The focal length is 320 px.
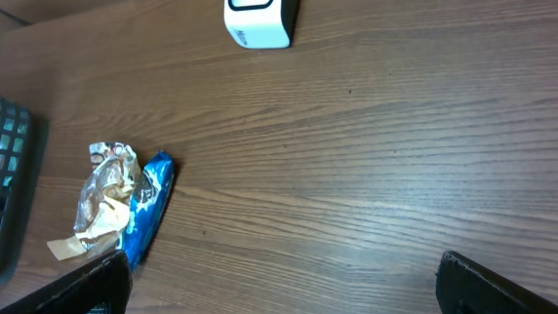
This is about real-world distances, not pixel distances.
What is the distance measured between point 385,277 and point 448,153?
0.496ft

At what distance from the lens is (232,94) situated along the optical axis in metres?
0.481

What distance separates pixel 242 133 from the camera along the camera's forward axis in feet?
1.503

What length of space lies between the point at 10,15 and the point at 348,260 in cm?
106.8

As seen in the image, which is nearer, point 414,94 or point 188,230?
point 414,94

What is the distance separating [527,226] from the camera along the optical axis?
301mm

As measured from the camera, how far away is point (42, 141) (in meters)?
0.650

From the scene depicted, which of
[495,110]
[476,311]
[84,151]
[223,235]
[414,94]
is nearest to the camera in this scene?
[476,311]

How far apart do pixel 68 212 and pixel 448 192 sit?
0.616 m

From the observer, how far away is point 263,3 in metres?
0.409

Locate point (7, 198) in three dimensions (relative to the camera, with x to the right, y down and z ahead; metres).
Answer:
(-0.500, 0.076, 0.582)

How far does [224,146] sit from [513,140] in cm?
35.2

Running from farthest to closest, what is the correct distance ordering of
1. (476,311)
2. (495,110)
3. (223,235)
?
(223,235)
(495,110)
(476,311)

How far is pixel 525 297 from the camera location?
0.213 feet

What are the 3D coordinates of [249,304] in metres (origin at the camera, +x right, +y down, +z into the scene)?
(-0.037, 0.186, 0.399)

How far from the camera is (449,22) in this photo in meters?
0.371

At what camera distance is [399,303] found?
0.332 m

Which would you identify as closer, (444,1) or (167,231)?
(444,1)

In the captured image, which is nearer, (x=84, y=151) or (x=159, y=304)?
(x=159, y=304)

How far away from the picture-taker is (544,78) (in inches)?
12.61

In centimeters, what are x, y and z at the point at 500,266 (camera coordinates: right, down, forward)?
(21.5, 10.6, 30.3)

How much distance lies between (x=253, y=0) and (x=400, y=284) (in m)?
0.389

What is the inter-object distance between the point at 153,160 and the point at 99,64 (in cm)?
30.3
